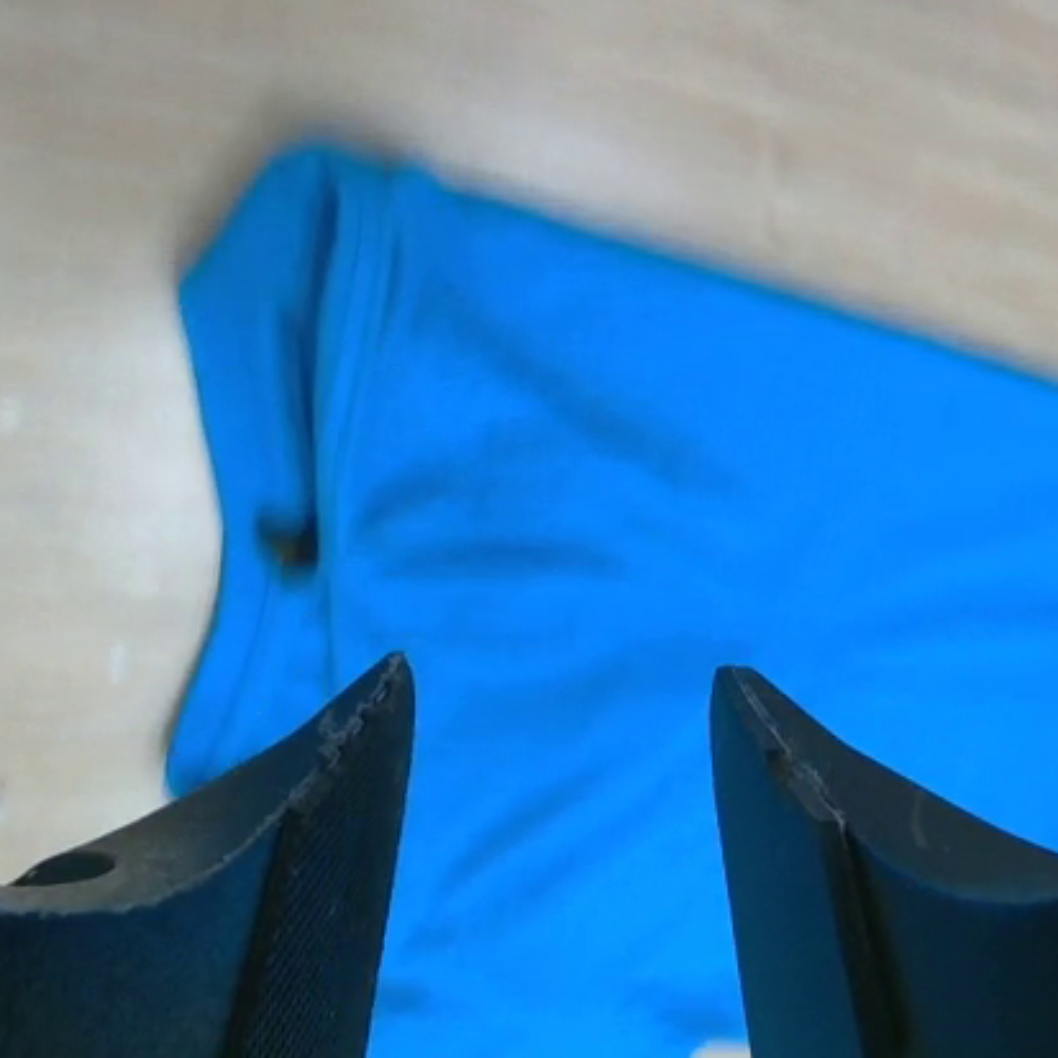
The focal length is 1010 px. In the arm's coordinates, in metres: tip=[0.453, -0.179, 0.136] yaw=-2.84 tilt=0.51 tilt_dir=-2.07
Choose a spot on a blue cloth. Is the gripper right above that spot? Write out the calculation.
Blue cloth: pixel (593, 467)
Where the gripper would land: (387, 400)
Offset right in the picture ≈ 0.054 m
Offset up in the picture ≈ -0.028 m
Picture right, in the arm's axes = (cos(yaw), sin(yaw)) = (cos(-2.84), sin(-2.84)) = (-0.955, -0.297)
Picture up, in the arm's axes = (-sin(yaw), cos(yaw)) = (0.297, -0.955)
Move = offset right × picture right + offset up × picture up = 0.054 × (-0.955, -0.297) + (-0.028) × (0.297, -0.955) = (-0.060, 0.011) m
New position = tip + move = (0.453, -0.179) + (-0.060, 0.011) = (0.393, -0.168) m
Length of the move = √((-0.060)² + 0.011²) = 0.061 m
Lined up (within 0.02 m)? 0.061 ≥ 0.02, so no
